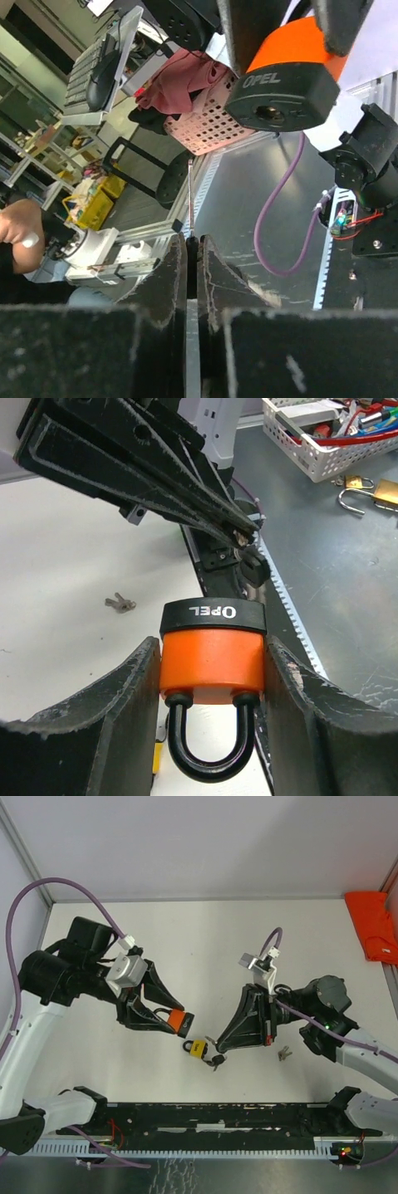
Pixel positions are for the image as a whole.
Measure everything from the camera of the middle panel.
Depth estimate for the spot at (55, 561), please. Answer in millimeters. 622 mm.
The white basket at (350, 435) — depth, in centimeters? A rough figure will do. 69 cm.
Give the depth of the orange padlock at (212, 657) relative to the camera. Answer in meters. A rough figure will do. 0.14 m.
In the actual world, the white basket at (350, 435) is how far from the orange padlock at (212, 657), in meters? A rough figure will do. 0.71 m.
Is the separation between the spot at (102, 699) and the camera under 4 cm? No.
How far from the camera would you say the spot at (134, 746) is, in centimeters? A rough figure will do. 9 cm.
